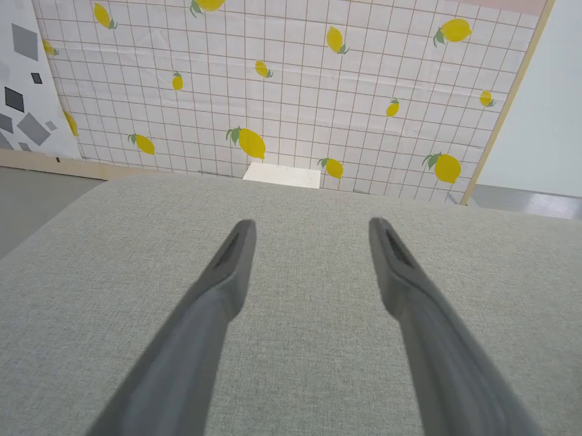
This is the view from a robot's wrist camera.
Q1. Where in the image can you see a lemon-print grid panel?
A1. (290,91)

Q2. In this picture, how far from the camera is pixel (88,36) in centimeters? Round it.
A2. 73 cm

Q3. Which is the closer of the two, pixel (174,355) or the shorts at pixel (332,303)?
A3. Not found

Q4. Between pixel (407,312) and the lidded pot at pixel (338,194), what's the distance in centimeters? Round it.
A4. Lidded pot not visible

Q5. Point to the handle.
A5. Handle not visible

